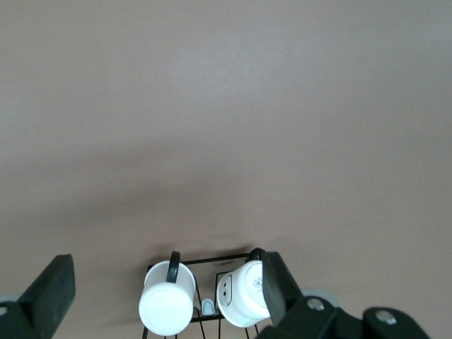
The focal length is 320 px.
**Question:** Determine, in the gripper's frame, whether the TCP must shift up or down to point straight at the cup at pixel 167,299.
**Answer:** down

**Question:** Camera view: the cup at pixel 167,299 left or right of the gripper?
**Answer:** left

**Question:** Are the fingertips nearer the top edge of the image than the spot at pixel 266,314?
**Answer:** yes

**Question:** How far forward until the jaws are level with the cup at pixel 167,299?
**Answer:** 30.7 centimetres

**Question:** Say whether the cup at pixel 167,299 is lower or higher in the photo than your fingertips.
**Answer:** lower

